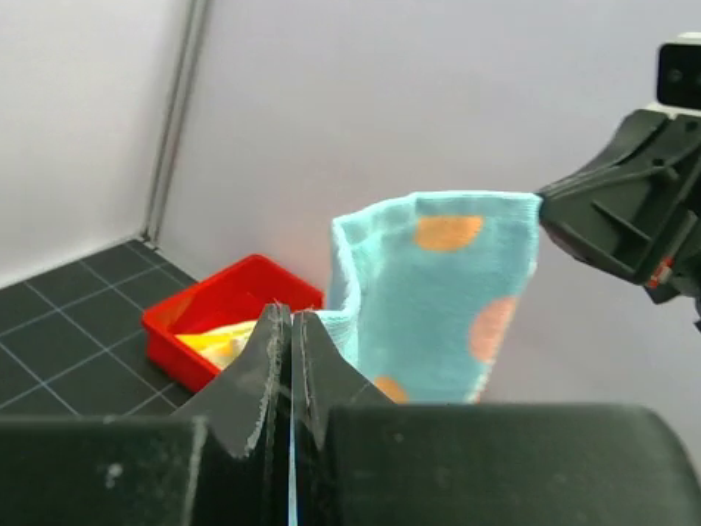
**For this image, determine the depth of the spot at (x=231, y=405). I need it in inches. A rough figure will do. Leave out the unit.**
3

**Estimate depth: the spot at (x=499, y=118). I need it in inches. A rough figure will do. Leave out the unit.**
31

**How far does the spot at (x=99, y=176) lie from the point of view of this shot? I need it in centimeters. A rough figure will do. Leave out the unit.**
93

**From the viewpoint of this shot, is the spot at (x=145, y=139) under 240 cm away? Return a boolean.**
true

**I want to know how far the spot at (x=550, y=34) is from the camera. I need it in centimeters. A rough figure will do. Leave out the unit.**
74

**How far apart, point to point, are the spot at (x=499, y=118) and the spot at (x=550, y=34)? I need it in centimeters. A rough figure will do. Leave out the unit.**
12

